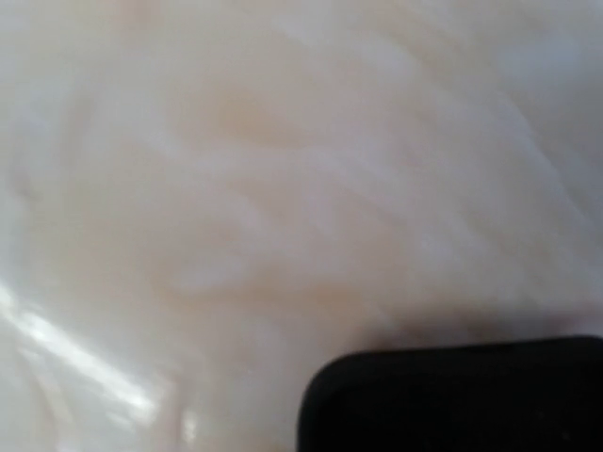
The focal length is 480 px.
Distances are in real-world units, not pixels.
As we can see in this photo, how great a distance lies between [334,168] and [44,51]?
81 mm

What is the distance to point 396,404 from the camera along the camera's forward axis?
0.093m

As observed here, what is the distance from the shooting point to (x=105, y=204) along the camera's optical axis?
0.366 ft

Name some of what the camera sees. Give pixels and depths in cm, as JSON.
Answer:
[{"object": "case", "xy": [462, 395], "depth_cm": 9.2}]

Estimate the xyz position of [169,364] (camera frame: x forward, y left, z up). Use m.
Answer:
(0.111, 0.031, -0.033)

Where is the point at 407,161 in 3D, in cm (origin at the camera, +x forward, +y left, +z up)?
(11.1, -2.6, 1.5)

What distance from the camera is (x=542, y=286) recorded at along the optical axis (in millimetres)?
109

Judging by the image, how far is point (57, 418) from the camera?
0.363ft

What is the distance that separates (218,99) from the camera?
0.366 feet

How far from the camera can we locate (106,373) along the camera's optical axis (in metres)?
0.111

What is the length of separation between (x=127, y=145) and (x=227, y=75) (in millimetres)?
29

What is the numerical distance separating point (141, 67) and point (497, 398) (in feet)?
0.364

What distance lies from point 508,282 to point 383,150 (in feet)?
0.143

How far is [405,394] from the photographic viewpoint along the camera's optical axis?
9.3 centimetres

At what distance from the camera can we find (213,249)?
0.364ft
